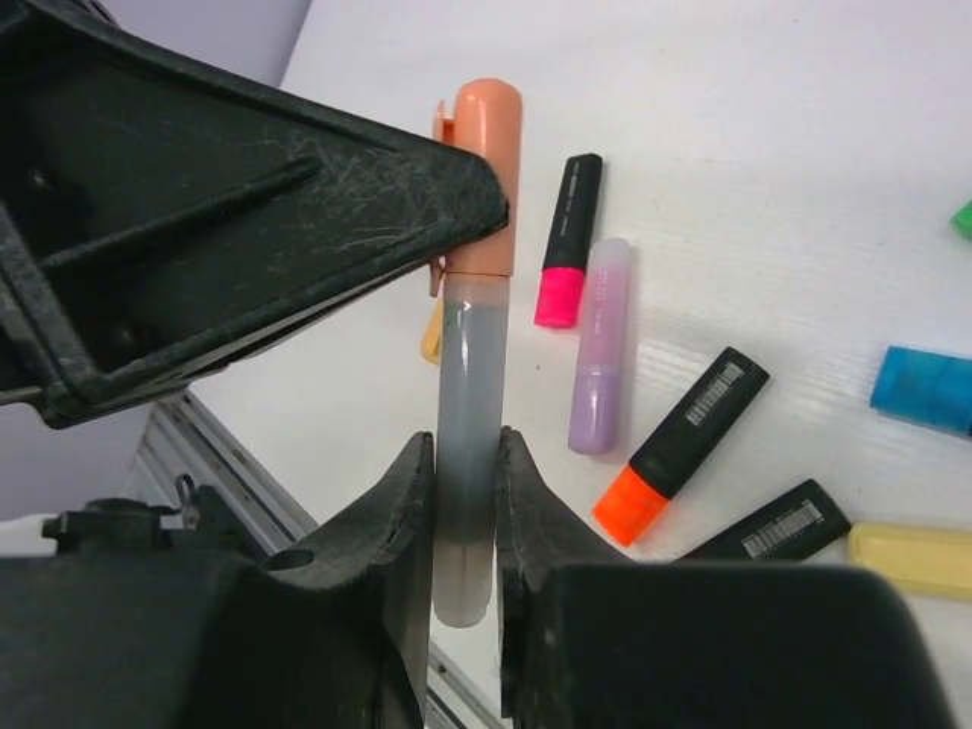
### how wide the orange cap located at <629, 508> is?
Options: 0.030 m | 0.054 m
0.030 m

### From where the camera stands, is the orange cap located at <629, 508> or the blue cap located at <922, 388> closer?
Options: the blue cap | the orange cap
the blue cap

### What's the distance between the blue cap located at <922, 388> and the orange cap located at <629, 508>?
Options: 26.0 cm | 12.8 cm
12.8 cm

